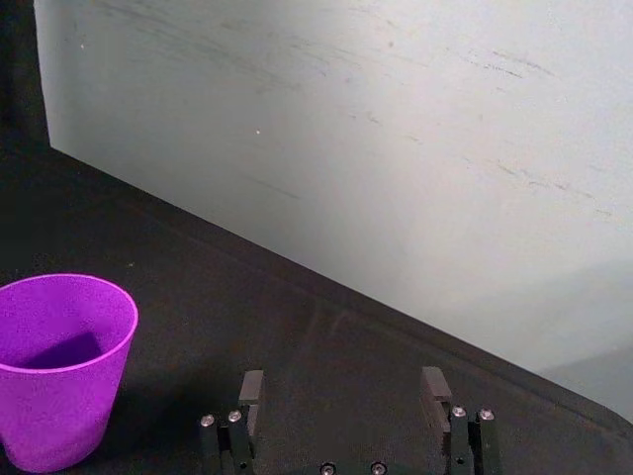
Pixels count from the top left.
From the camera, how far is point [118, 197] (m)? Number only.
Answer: 0.431
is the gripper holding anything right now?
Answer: no, nothing
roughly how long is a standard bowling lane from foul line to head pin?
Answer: it's about 18 metres, or 60 feet.
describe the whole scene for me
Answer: a bright purple, open-topped container sits on a dark surface at the left, partly cut off by the edge of the photo. behind it is a pale grey panel with scuff marks running across it. two black gripper fingers with silver screws poke in from the bottom, spread apart.
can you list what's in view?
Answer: there's a purple cup, a dark surface, a scuffed pale wall or panel, and the black gripper fingers.
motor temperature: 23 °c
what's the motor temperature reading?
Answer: 23 °c
